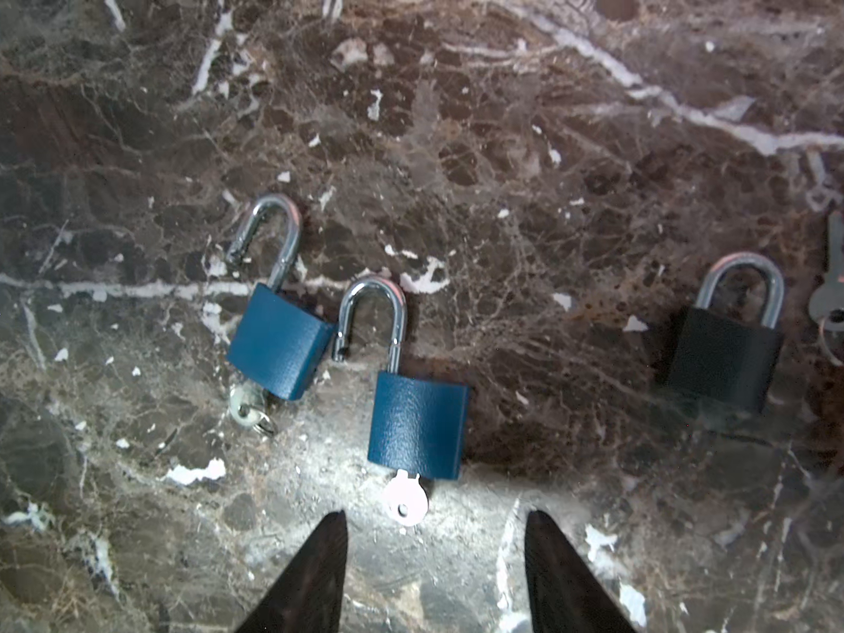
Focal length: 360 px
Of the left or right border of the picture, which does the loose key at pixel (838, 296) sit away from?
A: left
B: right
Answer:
A
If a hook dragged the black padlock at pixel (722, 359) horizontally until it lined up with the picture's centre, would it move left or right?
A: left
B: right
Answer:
A
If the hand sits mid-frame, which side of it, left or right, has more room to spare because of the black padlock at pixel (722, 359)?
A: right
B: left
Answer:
B
